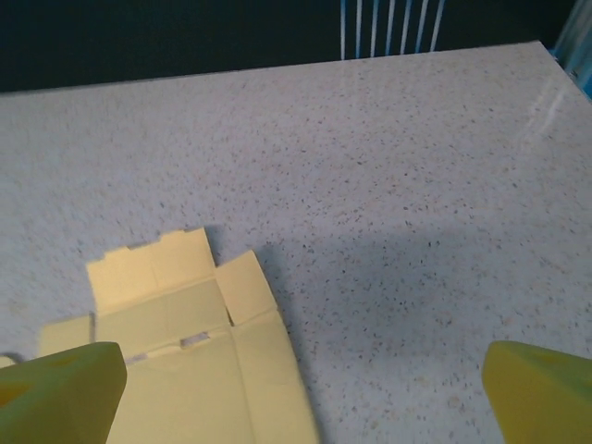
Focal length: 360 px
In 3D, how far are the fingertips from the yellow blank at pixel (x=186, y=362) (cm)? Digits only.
18.6

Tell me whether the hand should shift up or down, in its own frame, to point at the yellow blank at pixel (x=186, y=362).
down

